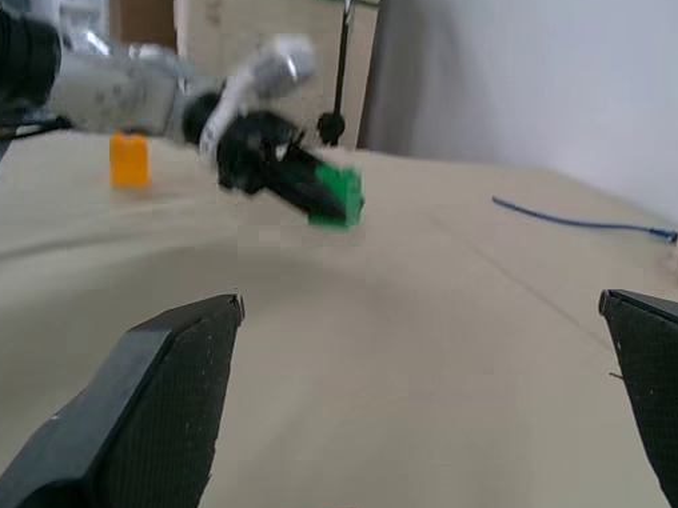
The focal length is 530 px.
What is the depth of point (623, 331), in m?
0.097
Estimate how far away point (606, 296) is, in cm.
10.4
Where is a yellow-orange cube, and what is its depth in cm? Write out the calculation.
Pixel: (130, 159)
Opposite edges: (110, 162), (148, 162)
Size in the image = 148 - 110 = 38 px
Actual size: about 3.2 cm
Depth = focal length * actual size / size in the image = 530 * 3.2 / 38 = 44.6 cm
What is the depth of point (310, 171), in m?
0.399
